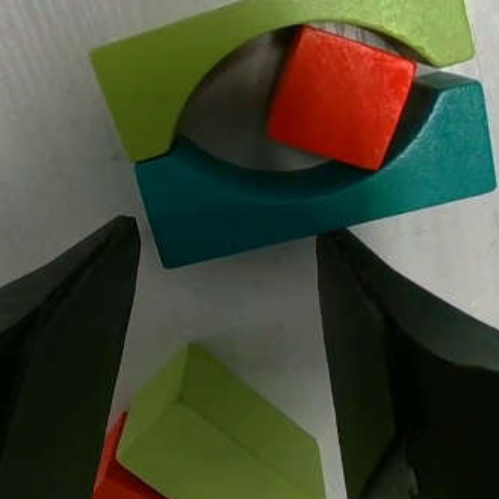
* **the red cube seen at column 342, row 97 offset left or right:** 1.0 inches to the right.
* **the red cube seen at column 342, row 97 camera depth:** 4.8 inches.
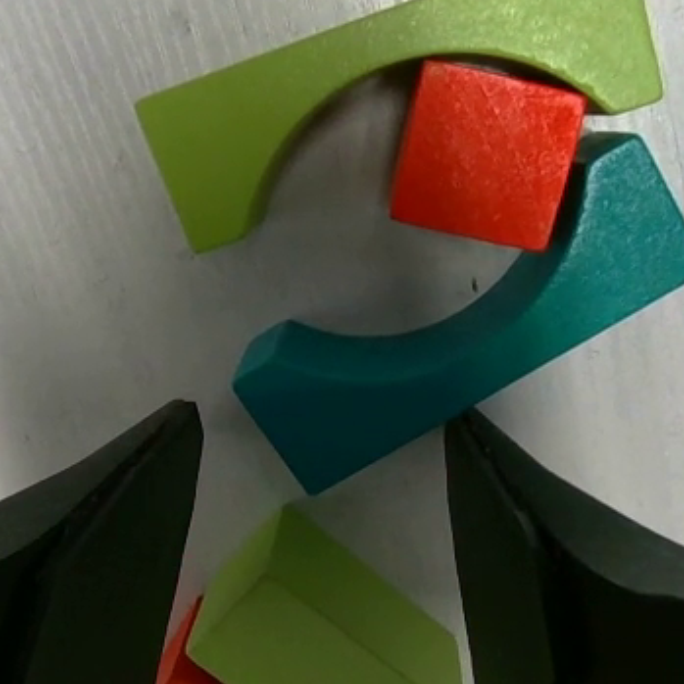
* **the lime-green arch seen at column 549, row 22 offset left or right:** 1.4 inches to the right.
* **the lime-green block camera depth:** 5.5 inches.
